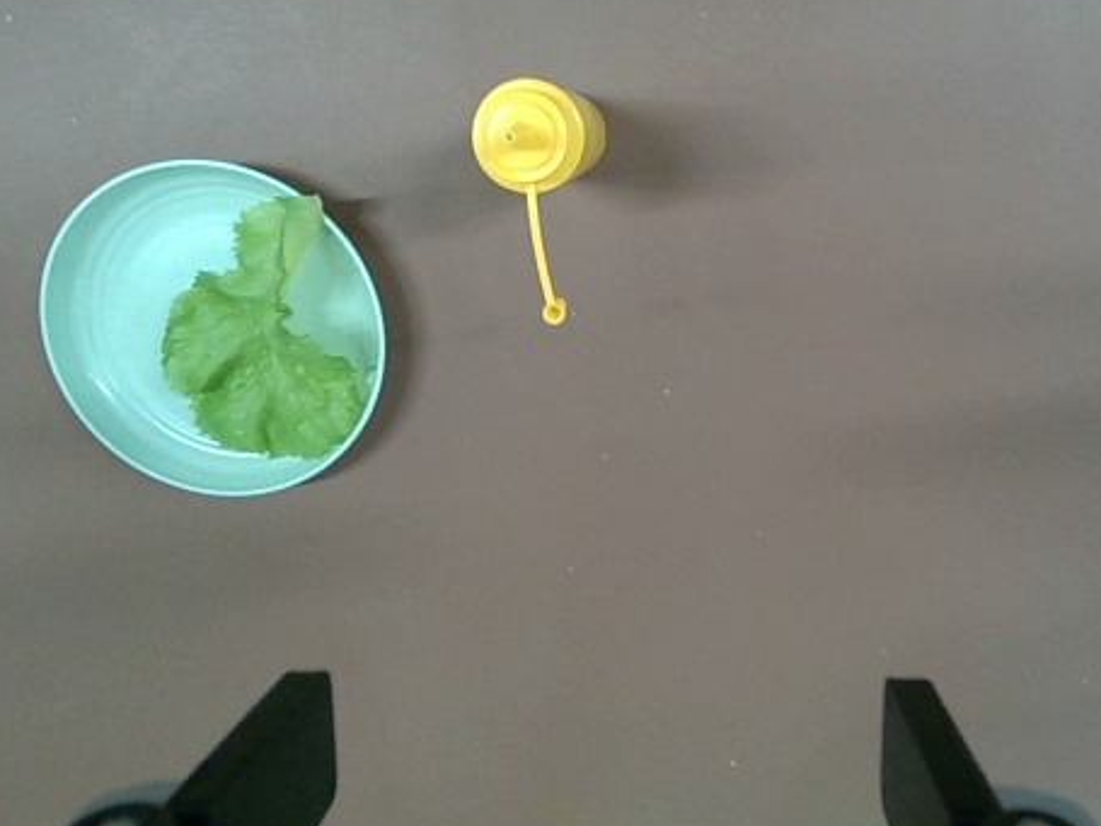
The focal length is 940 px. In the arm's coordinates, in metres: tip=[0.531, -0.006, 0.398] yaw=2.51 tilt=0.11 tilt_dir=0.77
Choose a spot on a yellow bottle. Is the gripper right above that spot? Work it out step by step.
Yellow bottle: at (540, 136)
Where the gripper would land: (665, 307)
Gap right in the picture ≈ -0.047 m
Gap up in the picture ≈ 0.098 m
Picture right, in the arm's axes = (cos(yaw), sin(yaw)) = (cos(2.51), sin(2.51)) = (-0.807, 0.590)
Picture up, in the arm's axes = (-sin(yaw), cos(yaw)) = (-0.590, -0.807)
Move = gap right · picture right + gap up · picture up = -0.047 · (-0.807, 0.590) + 0.098 · (-0.590, -0.807) = (-0.020, -0.107) m
Goal = tip + move = (0.531, -0.006) + (-0.020, -0.107) = (0.511, -0.113) m
Distance to move = √((-0.020)² + (-0.107)²) = 0.109 m
Lined up (within 0.02 m)? 0.109 ≥ 0.02, so no
